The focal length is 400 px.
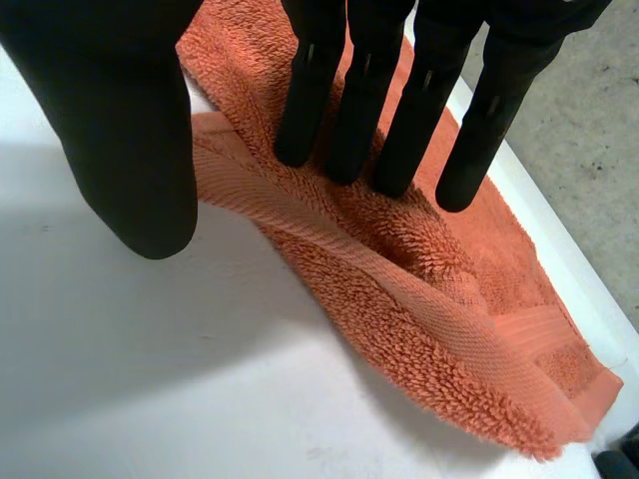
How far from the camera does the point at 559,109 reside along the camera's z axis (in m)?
0.572

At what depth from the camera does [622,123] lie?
1.722 ft

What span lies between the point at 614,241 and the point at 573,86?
0.228m

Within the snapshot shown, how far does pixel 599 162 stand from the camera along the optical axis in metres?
0.544

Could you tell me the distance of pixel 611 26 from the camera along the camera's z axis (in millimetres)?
528

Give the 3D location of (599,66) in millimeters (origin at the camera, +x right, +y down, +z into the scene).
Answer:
(392, -235, 538)

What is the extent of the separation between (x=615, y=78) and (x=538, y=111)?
9.6 cm

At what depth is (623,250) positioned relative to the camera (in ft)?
1.746

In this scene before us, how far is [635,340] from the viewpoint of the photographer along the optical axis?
48.8cm

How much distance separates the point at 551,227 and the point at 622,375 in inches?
8.27

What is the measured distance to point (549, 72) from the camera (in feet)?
1.893

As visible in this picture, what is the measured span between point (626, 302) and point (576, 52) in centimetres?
35.8

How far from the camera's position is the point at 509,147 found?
619 millimetres

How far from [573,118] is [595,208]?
0.436ft

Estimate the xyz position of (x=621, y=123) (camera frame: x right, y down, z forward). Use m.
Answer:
(0.412, -0.153, 0.526)

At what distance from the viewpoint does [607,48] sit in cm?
53.2

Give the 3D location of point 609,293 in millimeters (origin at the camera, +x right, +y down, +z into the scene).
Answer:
(404, 79, 536)
